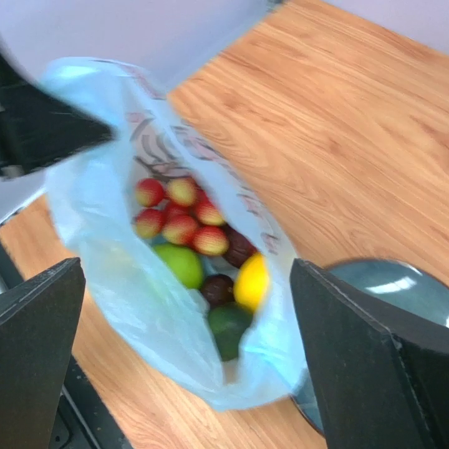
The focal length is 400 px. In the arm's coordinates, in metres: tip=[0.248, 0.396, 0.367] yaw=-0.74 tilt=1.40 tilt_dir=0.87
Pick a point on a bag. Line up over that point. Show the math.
Bag: pixel (154, 310)
Spot straight below the gripper: (245, 360)
Gap right in the picture ~ -0.100 m
Gap up in the picture ~ 0.070 m
Picture right, in the arm's axes = (cos(yaw), sin(yaw)) = (cos(-0.74), sin(-0.74)) = (0.738, -0.674)
Picture up, in the arm's axes = (-sin(yaw), cos(yaw)) = (0.674, 0.738)
Move = gap right * picture right + gap up * picture up = -0.100 * (0.738, -0.674) + 0.070 * (0.674, 0.738) = (-0.027, 0.119) m
Goal = tip + move = (0.248, 0.396) + (-0.027, 0.119) = (0.221, 0.515) m
Length of the move = sqrt((-0.027)**2 + 0.119**2) = 0.122 m
Lined up to begin with (within 0.02 m)? 0.122 >= 0.02, so no
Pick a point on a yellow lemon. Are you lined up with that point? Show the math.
Yellow lemon: pixel (251, 285)
Spot straight below the gripper: (245, 360)
Gap right in the picture ~ 0.000 m
Gap up in the picture ~ 0.096 m
Picture right, in the arm's axes = (cos(yaw), sin(yaw)) = (cos(-0.74), sin(-0.74)) = (0.738, -0.674)
Picture up, in the arm's axes = (-sin(yaw), cos(yaw)) = (0.674, 0.738)
Move = gap right * picture right + gap up * picture up = 0.000 * (0.738, -0.674) + 0.096 * (0.674, 0.738) = (0.065, 0.071) m
Goal = tip + move = (0.248, 0.396) + (0.065, 0.071) = (0.313, 0.467) m
Length of the move = sqrt(0.065**2 + 0.071**2) = 0.096 m
Lined up (within 0.02 m)? 0.096 >= 0.02, so no
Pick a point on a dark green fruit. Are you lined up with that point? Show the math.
Dark green fruit: pixel (229, 317)
Spot straight below the gripper: (245, 360)
Gap right in the picture ~ -0.029 m
Gap up in the picture ~ 0.071 m
Picture right, in the arm's axes = (cos(yaw), sin(yaw)) = (cos(-0.74), sin(-0.74)) = (0.738, -0.674)
Picture up, in the arm's axes = (-sin(yaw), cos(yaw)) = (0.674, 0.738)
Move = gap right * picture right + gap up * picture up = -0.029 * (0.738, -0.674) + 0.071 * (0.674, 0.738) = (0.026, 0.072) m
Goal = tip + move = (0.248, 0.396) + (0.026, 0.072) = (0.274, 0.468) m
Length of the move = sqrt(0.026**2 + 0.072**2) = 0.077 m
Lined up (within 0.02 m)? 0.077 >= 0.02, so no
